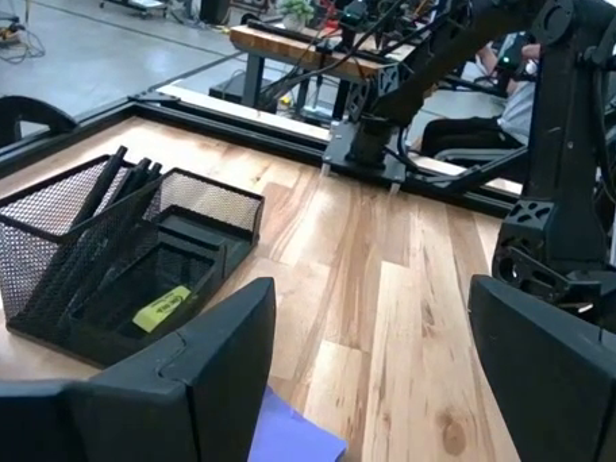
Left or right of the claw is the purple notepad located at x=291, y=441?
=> left
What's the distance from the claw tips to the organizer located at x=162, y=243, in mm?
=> 312 millimeters
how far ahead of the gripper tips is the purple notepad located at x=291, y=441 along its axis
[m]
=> 0.126 meters
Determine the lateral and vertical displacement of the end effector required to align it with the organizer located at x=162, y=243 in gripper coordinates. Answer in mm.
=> 164 millimeters left, 90 millimeters down
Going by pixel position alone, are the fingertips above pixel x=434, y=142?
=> no
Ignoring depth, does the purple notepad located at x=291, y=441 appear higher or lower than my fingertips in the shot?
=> lower
